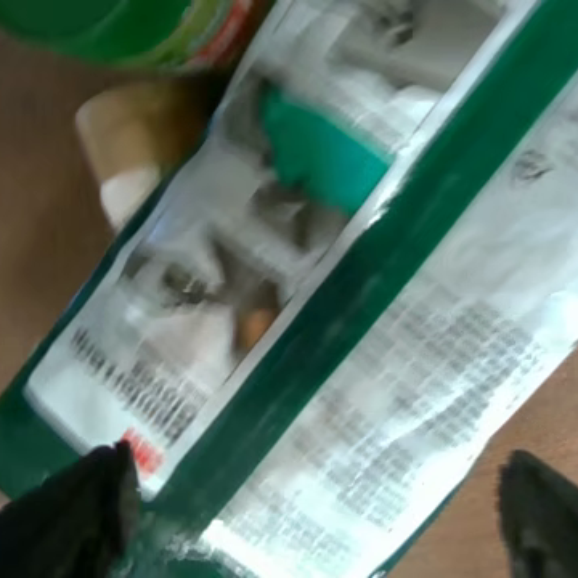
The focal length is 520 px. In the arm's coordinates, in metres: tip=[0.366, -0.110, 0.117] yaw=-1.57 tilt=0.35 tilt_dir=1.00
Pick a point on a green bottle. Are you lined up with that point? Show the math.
Green bottle: pixel (161, 34)
Going straight down, the gripper lands at: (366, 364)
Error right in the image ≈ -0.059 m
Error up in the image ≈ 0.090 m
Image right, in the arm's axes = (cos(yaw), sin(yaw)) = (cos(-1.57), sin(-1.57)) = (0.001, -1.000)
Image up, in the arm's axes = (-sin(yaw), cos(yaw)) = (1.000, 0.001)
Move = error right · image right + error up · image up = -0.059 · (0.001, -1.000) + 0.090 · (1.000, 0.001) = (0.090, 0.059) m
Target = tip + move = (0.366, -0.110) + (0.090, 0.059) = (0.456, -0.051) m
Length of the move = √(0.090² + 0.059²) = 0.108 m
Lined up (within 0.02 m)? 0.108 ≥ 0.02, so no
